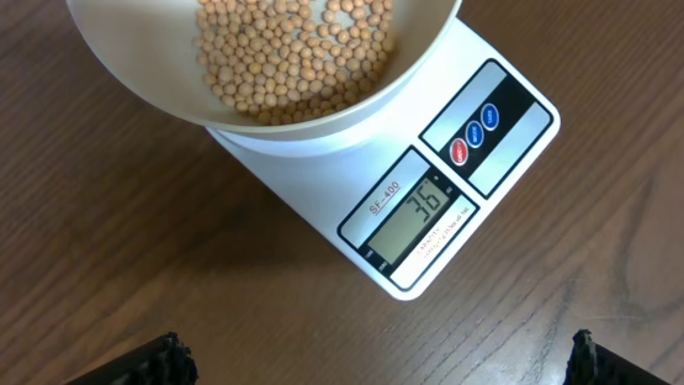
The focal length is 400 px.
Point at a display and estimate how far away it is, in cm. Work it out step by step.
Location: (424, 204)
Edges: (380, 256), (438, 188)
Size in the image = sqrt((438 - 380)^2 + (256 - 188)^2) = 89 px
Actual size ≈ 5.3 cm
Depth = focal length * actual size / size in the image = 400 * 5.3 / 89 = 23.8 cm
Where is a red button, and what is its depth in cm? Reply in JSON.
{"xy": [457, 146], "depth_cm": 24.2}
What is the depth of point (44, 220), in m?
0.252
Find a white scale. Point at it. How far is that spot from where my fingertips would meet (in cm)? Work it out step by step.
Where the fingertips would meet: at (379, 364), depth ≈ 9.5 cm
White scale: at (397, 196), depth ≈ 23.7 cm
Forward = object depth - fingertip depth = 23.7 - 9.5 = 14.2 cm
Right of the fingertips ≈ 0.9 cm
Down from the fingertips ≈ -4.9 cm
Total distance = sqrt(forward^2 + right^2 + down^2) = sqrt(14.2^2 + 0.9^2 + (-4.9)^2) = 15.0 cm
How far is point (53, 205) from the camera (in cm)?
25.3
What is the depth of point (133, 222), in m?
0.252
